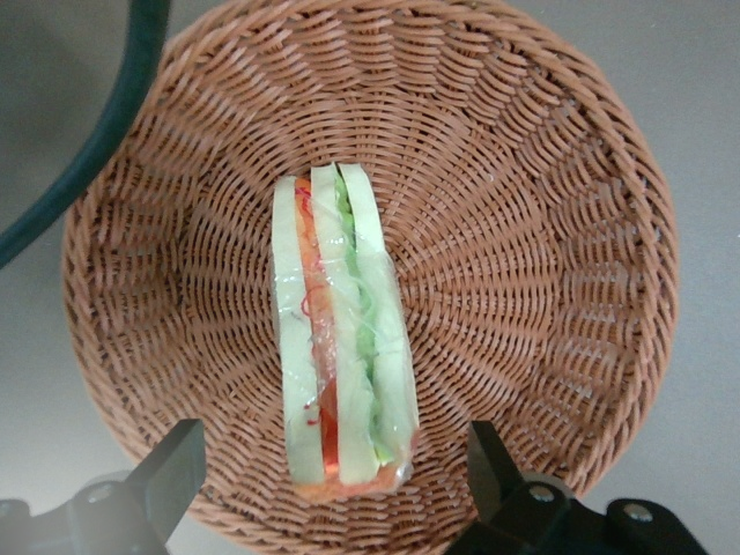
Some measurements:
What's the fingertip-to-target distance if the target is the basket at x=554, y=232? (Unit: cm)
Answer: 15.7 cm.
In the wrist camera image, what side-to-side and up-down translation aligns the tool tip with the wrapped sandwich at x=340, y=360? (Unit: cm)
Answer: Right by 0.0 cm, up by 2.4 cm.
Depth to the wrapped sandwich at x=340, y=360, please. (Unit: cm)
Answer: 16.4 cm.
